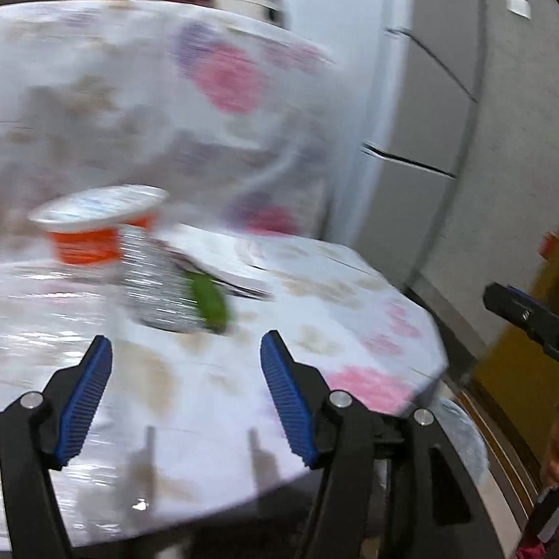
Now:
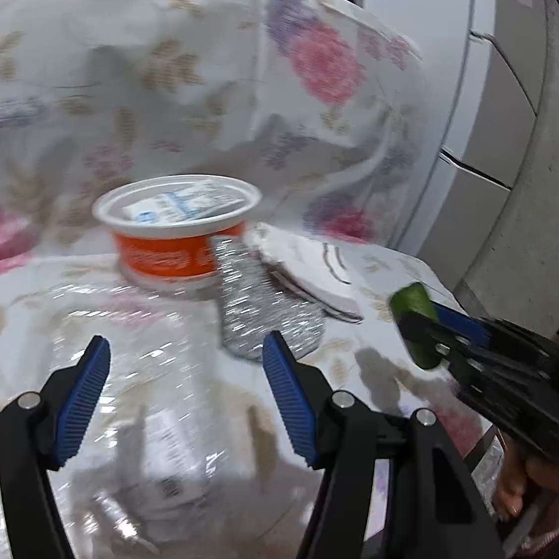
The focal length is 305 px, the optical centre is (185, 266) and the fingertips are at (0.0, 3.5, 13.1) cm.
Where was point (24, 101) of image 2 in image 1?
out of view
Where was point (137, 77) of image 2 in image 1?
[66, 109]
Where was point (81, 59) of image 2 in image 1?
[23, 97]
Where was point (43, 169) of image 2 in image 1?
out of view
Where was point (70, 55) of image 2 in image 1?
[15, 94]
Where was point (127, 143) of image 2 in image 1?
[61, 163]
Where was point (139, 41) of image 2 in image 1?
[67, 80]
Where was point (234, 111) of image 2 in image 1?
[147, 130]
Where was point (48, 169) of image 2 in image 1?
[0, 188]
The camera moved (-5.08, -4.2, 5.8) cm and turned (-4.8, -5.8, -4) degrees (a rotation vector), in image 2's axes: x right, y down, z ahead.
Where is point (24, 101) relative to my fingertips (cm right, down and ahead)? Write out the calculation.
Same point in image 1: out of view, so can't triangulate
Depth ≈ 22.3 cm
Right of the camera ≈ -14.8 cm
Down from the camera ≈ -15.3 cm
From the fingertips = (right, down, depth) − fingertips = (-14.8, -15.3, 22.3) − (0.0, 3.5, 13.1) = (-14.8, -18.8, 9.2) cm
Between the fingers? no
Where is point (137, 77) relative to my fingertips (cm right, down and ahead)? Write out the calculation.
Same point in image 1: (66, 109)
Lens distortion: too large to triangulate
Depth ≈ 24.3 cm
Right of the camera ≈ -4.5 cm
Down from the camera ≈ -17.7 cm
From the fingertips = (right, down, depth) − fingertips = (-4.5, -17.7, 24.3) − (0.0, 3.5, 13.1) = (-4.5, -21.2, 11.2) cm
Between the fingers? no
